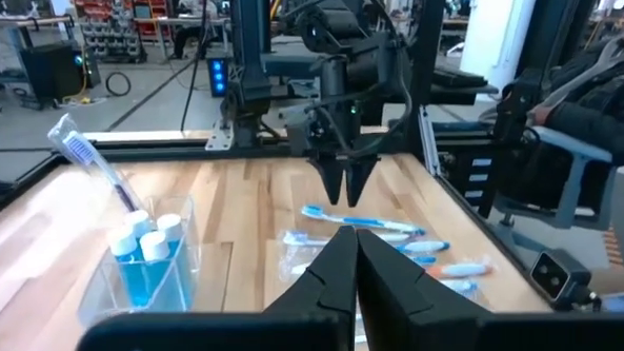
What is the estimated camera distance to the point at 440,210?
23.12 inches

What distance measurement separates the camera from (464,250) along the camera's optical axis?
0.484m

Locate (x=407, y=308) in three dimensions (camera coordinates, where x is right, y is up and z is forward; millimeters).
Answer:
(17, -23, 59)

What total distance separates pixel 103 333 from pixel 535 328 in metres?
0.045

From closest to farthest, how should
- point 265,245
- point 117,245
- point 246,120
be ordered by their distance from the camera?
point 117,245 → point 265,245 → point 246,120

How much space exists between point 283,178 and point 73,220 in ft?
1.228

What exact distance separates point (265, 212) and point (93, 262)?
260mm

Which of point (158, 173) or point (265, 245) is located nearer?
point (265, 245)

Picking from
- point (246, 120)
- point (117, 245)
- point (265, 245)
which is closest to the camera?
point (117, 245)

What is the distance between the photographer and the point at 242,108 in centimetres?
68.0

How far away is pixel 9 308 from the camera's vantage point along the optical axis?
41.4 cm

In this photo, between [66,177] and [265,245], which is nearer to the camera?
[265,245]

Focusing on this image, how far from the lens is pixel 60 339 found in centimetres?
37.1

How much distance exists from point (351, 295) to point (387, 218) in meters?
0.516

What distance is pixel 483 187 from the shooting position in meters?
0.865

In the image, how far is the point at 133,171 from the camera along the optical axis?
0.727m

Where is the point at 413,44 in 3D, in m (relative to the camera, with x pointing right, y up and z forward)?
(0.193, 0.249, 0.645)

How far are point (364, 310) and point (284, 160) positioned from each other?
0.699 metres

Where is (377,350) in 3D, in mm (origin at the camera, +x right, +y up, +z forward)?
(15, -40, 77)

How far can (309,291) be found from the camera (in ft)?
0.213

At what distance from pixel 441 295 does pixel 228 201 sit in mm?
582

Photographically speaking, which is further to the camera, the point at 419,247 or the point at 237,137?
the point at 237,137

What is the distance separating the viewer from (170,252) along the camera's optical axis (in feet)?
1.208
